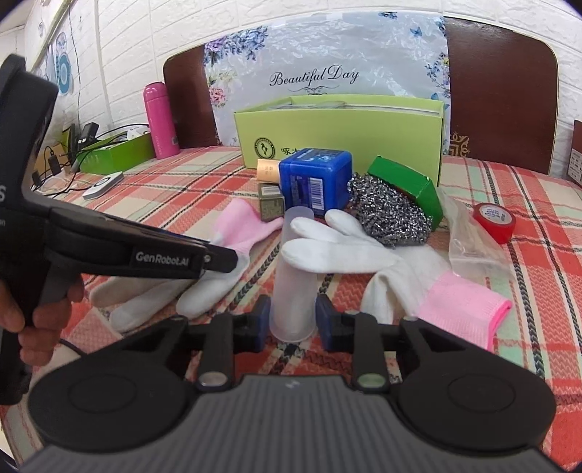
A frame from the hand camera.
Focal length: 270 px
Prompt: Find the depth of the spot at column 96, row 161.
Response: The spot at column 96, row 161 sits about 0.558 metres away.

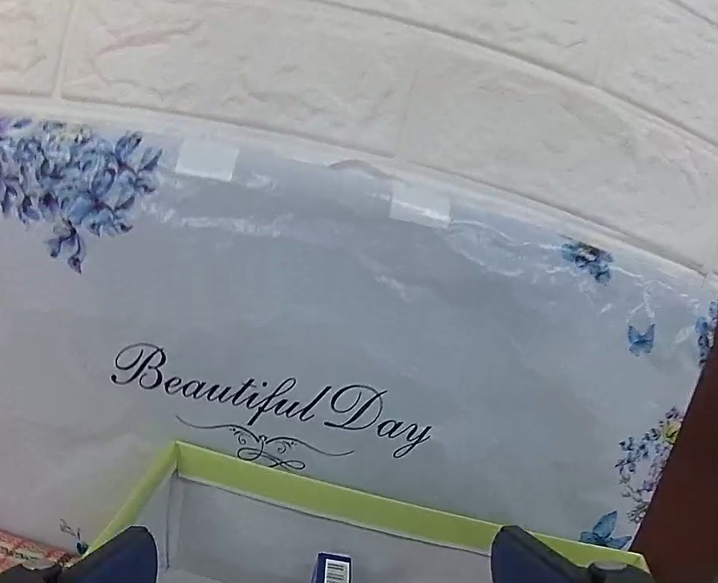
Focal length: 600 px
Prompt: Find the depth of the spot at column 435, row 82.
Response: The spot at column 435, row 82 sits about 0.303 metres away.

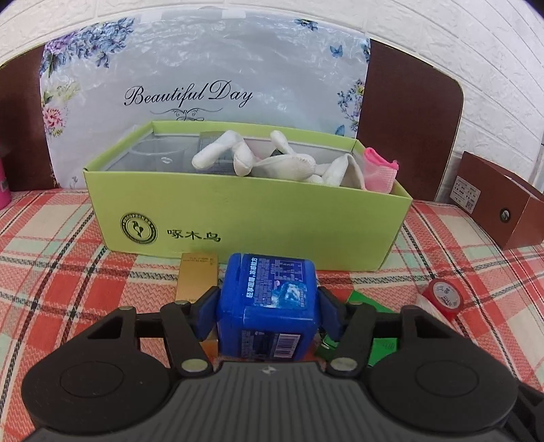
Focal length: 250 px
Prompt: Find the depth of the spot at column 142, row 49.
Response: The spot at column 142, row 49 sits about 0.231 metres away.

